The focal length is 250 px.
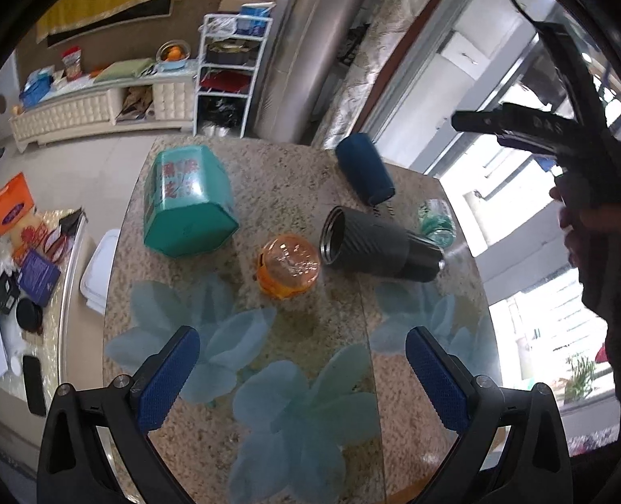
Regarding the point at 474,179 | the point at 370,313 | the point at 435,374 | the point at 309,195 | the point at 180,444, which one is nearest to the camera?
the point at 435,374

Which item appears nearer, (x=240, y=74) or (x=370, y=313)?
(x=370, y=313)

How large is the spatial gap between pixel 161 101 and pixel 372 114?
129.0 centimetres

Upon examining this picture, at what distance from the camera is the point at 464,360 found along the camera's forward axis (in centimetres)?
33.7

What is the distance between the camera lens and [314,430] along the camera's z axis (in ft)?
0.74

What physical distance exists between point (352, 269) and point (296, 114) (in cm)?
132.8

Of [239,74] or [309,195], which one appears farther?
[239,74]

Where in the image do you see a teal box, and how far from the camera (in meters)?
(186, 208), 0.202 meters

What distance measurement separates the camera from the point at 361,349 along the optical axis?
0.960 ft

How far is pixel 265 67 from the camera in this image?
3.596ft

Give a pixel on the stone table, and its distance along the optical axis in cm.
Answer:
(247, 452), 19.3 cm

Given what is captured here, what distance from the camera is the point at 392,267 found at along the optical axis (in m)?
0.30

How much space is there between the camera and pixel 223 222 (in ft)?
0.81

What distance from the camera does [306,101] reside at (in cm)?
126.4

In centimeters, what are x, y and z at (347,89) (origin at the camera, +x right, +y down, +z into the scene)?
(20.0, -87.3, 111.0)

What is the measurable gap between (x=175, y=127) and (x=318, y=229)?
150.3 centimetres

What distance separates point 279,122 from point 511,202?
217.5 centimetres

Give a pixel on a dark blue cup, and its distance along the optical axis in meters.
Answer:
(365, 173), 0.387 meters

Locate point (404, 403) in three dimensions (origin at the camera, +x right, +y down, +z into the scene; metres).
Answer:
(0.129, 0.204, 0.273)

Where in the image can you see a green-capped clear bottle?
(437, 224)

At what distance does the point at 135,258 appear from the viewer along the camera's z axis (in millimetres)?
250

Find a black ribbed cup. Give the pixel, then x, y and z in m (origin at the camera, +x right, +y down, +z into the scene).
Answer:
(375, 245), at (0.076, -0.008, 0.283)

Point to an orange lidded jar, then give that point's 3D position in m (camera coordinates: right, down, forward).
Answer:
[288, 265], at (-0.022, 0.014, 0.253)
